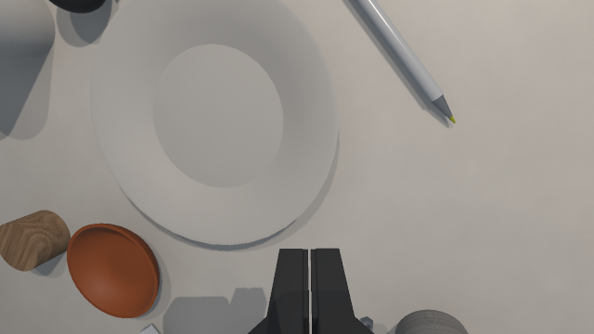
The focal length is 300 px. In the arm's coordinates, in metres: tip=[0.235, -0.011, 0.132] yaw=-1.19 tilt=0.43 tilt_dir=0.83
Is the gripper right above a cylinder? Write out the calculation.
Cylinder: pixel (33, 239)
Going straight down, the gripper lands at: (340, 173)
Gap right in the image ≈ -0.261 m
Gap up in the image ≈ -0.061 m
Image right, in the arm's axes = (cos(yaw), sin(yaw)) = (cos(-1.19), sin(-1.19)) = (0.372, -0.928)
Image up, in the arm's axes = (-sin(yaw), cos(yaw)) = (0.928, 0.372)
Move = gap right × image right + gap up × image up = -0.261 × (0.372, -0.928) + (-0.061) × (0.928, 0.372) = (-0.154, 0.220) m
Target = tip + move = (0.235, -0.011) + (-0.154, 0.220) = (0.081, 0.209) m
Distance to move = √((-0.154)² + 0.220²) = 0.269 m
Lined up (within 0.02 m)? 0.269 ≥ 0.02, so no
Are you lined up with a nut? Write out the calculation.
Nut: pixel (368, 321)
Going straight down, the gripper lands at: (340, 173)
Gap right in the image ≈ 0.023 m
Gap up in the image ≈ -0.118 m
Image right, in the arm's axes = (cos(yaw), sin(yaw)) = (cos(-1.19), sin(-1.19)) = (0.372, -0.928)
Image up, in the arm's axes = (-sin(yaw), cos(yaw)) = (0.928, 0.372)
Move = gap right × image right + gap up × image up = 0.023 × (0.372, -0.928) + (-0.118) × (0.928, 0.372) = (-0.101, -0.065) m
Target = tip + move = (0.235, -0.011) + (-0.101, -0.065) = (0.134, -0.076) m
Distance to move = √((-0.101)² + (-0.065)²) = 0.120 m
Lined up (within 0.02 m)? 0.120 ≥ 0.02, so no
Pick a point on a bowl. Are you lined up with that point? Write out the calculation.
Bowl: pixel (113, 269)
Going straight down, the gripper lands at: (340, 173)
Gap right in the image ≈ -0.212 m
Gap up in the image ≈ -0.101 m
Image right, in the arm's axes = (cos(yaw), sin(yaw)) = (cos(-1.19), sin(-1.19)) = (0.372, -0.928)
Image up, in the arm's axes = (-sin(yaw), cos(yaw)) = (0.928, 0.372)
Move = gap right × image right + gap up × image up = -0.212 × (0.372, -0.928) + (-0.101) × (0.928, 0.372) = (-0.173, 0.159) m
Target = tip + move = (0.235, -0.011) + (-0.173, 0.159) = (0.062, 0.148) m
Distance to move = √((-0.173)² + 0.159²) = 0.235 m
Lined up (within 0.02 m)? 0.235 ≥ 0.02, so no
